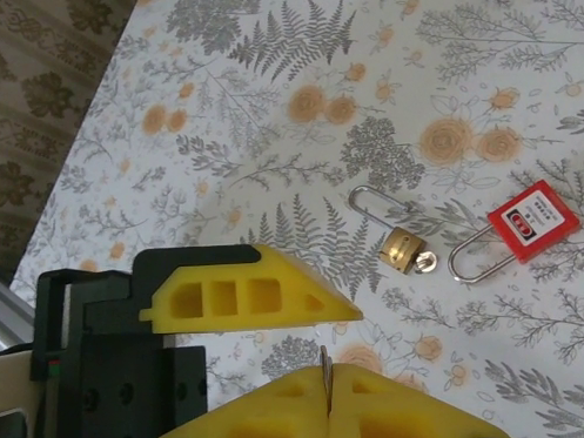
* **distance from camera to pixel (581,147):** 12 inches.
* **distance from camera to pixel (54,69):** 27 inches.
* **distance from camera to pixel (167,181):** 21 inches.
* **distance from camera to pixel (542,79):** 13 inches.
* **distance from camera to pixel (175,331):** 5 inches.
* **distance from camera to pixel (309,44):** 18 inches.
